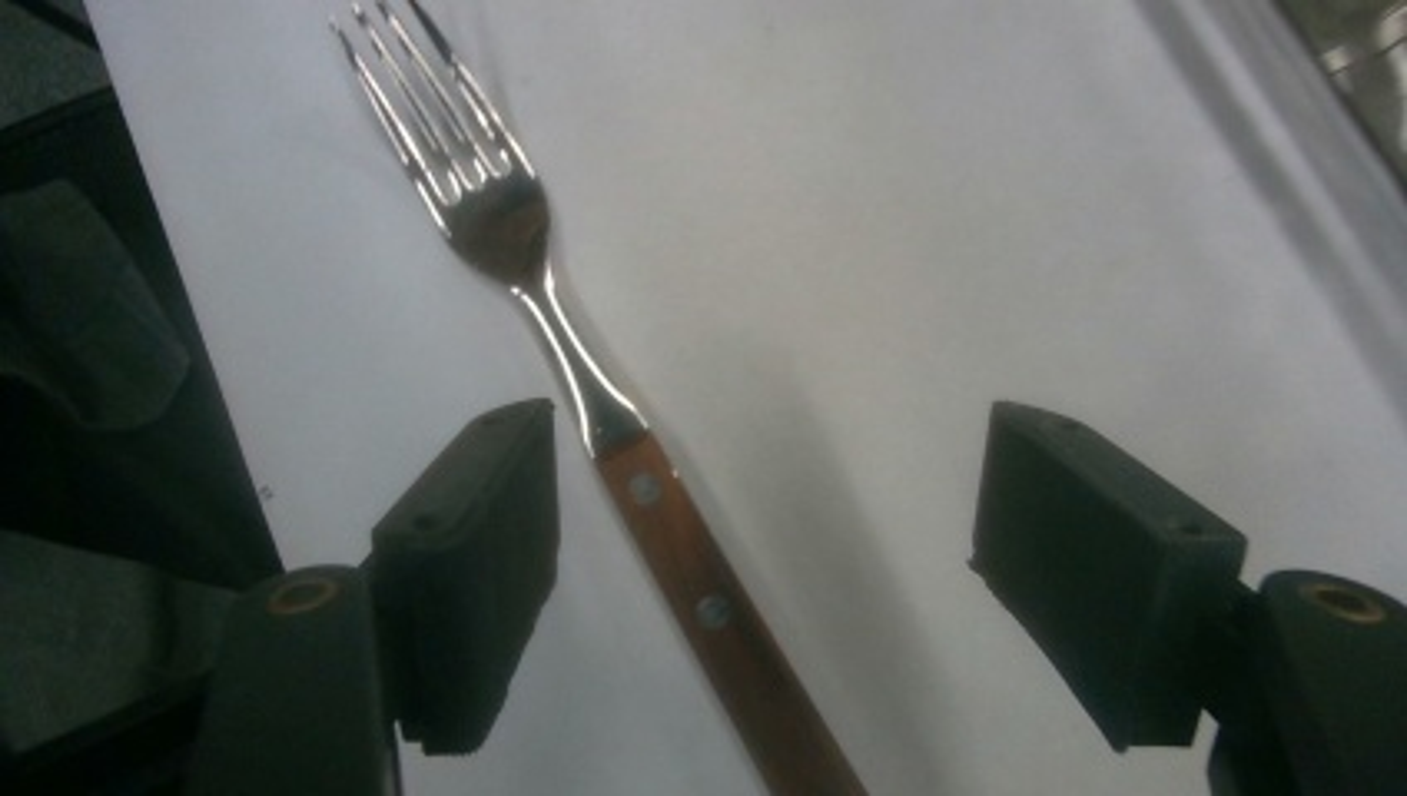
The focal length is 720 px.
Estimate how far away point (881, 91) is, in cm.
16.0
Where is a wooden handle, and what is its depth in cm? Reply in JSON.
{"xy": [788, 741], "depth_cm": 13.3}
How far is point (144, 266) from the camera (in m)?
0.22
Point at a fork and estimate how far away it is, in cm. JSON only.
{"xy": [456, 147], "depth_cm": 16.0}
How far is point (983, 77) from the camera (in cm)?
15.9
